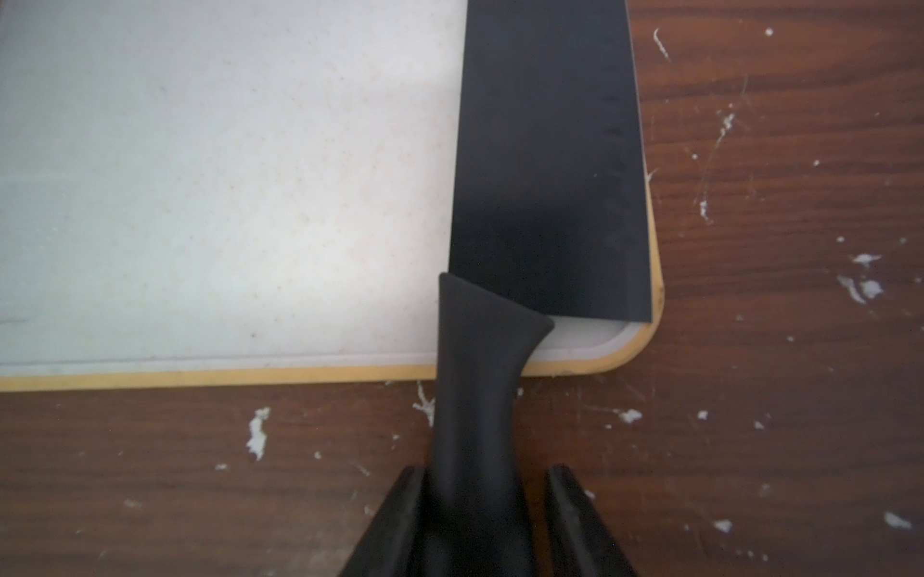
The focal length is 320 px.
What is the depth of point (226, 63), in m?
0.136
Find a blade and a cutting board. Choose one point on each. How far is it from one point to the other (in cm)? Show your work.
Blade: pixel (550, 205), depth ≈ 11.3 cm
Cutting board: pixel (229, 141), depth ≈ 12.7 cm
Gap in the image plane ≈ 12.6 cm
Depth gap = 12.7 - 11.3 = 1.4 cm
Distance = sqrt(gap in the image plane^2 + depth gap^2) = sqrt(12.6^2 + 1.4^2) = 12.7 cm
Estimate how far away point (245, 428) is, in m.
0.106
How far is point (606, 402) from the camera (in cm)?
10.5
